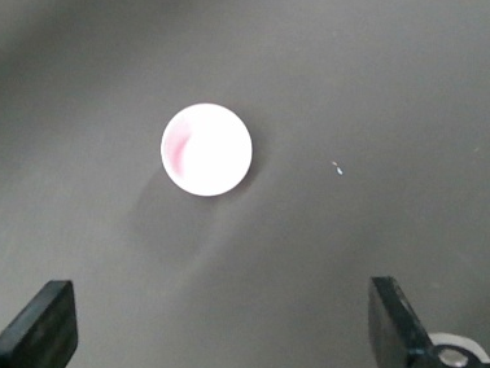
Relative to my gripper, is the small pale-pink tapered plastic cup on the left or the right?
[1] right [2] left
[2]

Is the small pale-pink tapered plastic cup beyond where the jaws end up after a 4.8in advance along their pointing direction?
[1] No [2] Yes
[2]

